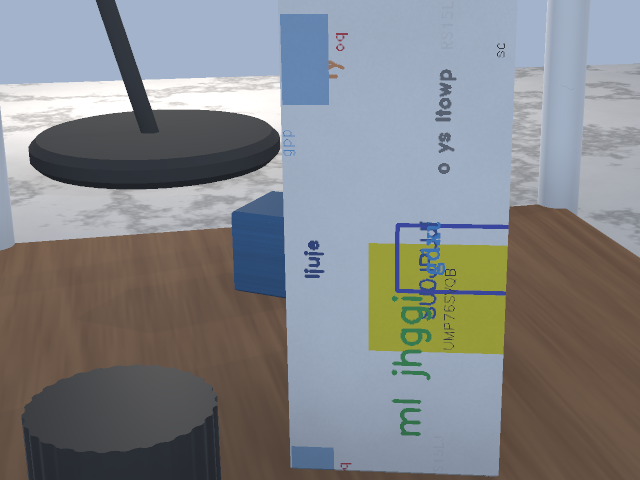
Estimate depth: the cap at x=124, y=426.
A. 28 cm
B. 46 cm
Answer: A. 28 cm
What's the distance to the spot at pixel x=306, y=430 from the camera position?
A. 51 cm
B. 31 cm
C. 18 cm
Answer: B. 31 cm
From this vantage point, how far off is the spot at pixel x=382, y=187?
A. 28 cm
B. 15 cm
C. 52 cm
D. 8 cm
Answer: A. 28 cm
